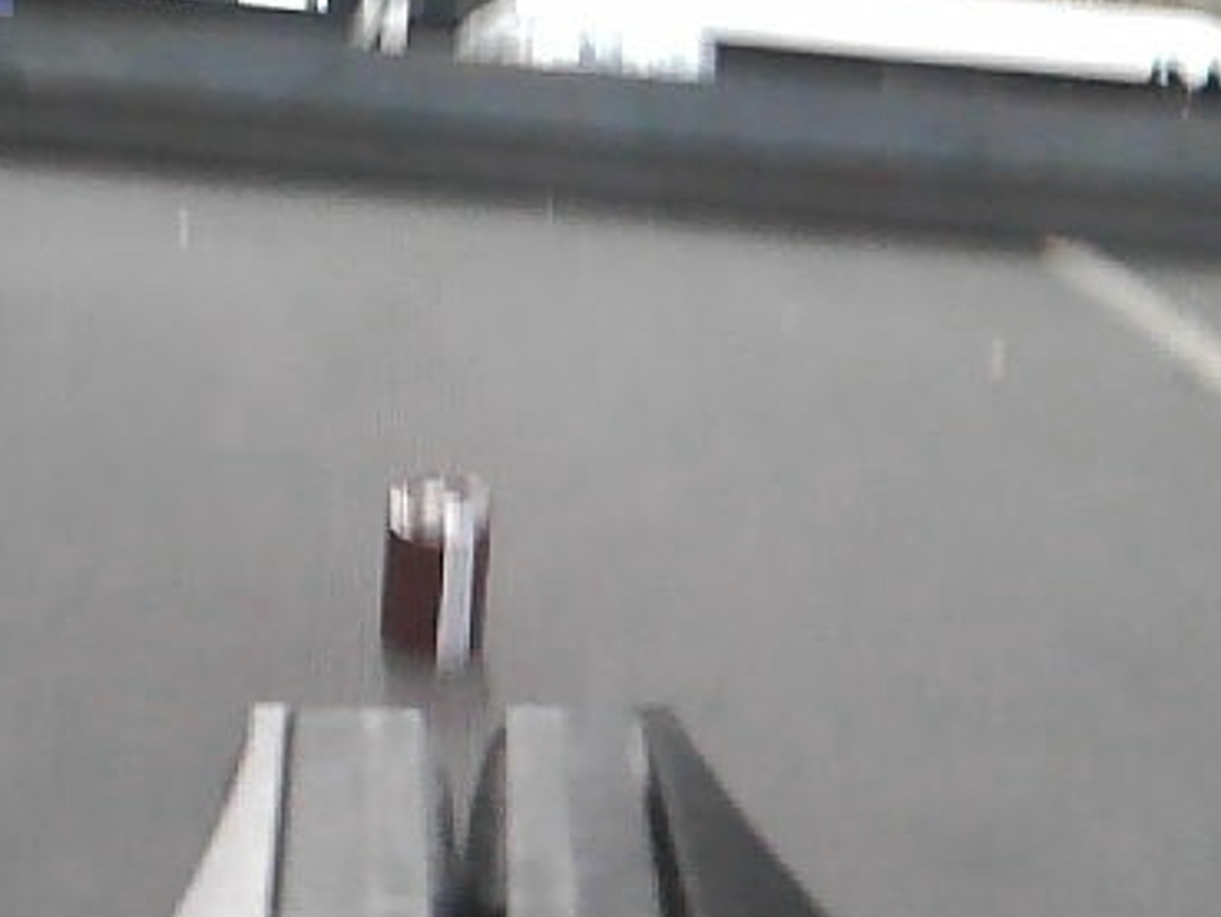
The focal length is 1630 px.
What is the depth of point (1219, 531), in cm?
59.5
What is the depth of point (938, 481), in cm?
61.5
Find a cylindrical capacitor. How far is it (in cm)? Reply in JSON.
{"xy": [438, 551], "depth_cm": 44.7}
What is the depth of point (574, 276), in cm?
81.7
